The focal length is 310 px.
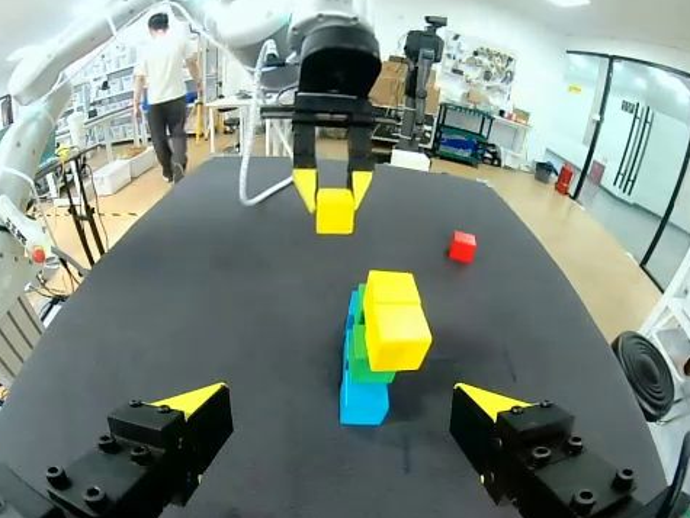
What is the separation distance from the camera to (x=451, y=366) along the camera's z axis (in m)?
0.25

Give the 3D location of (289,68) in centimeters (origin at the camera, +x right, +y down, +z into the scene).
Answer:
(-6.6, -22.8, 31.1)

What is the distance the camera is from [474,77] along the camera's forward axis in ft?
11.73

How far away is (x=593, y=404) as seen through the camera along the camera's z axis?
207 mm

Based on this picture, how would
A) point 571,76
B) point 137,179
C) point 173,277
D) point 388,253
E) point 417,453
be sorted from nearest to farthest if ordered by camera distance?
point 417,453 < point 173,277 < point 388,253 < point 137,179 < point 571,76

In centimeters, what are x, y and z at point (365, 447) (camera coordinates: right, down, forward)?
(1.4, 13.0, 18.3)

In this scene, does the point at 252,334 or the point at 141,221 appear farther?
the point at 141,221

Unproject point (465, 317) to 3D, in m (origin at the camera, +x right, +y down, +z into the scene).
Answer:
(0.127, 0.060, 0.303)

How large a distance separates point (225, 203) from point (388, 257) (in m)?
0.27

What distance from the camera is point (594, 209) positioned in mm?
3172

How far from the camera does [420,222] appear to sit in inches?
18.37

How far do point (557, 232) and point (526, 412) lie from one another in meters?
3.06

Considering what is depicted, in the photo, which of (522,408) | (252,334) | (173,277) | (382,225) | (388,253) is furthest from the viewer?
(382,225)

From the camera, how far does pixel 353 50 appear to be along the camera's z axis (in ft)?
0.65

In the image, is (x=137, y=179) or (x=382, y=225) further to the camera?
(x=137, y=179)

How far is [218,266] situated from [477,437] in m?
0.32

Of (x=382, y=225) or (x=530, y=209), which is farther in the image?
(x=530, y=209)

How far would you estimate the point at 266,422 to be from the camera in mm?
192

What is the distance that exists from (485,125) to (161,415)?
4656 mm

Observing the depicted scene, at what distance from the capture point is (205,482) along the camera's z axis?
14.6 centimetres

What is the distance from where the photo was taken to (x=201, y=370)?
0.22m

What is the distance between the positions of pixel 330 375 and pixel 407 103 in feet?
8.44

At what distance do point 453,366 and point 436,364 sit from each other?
0.02 metres
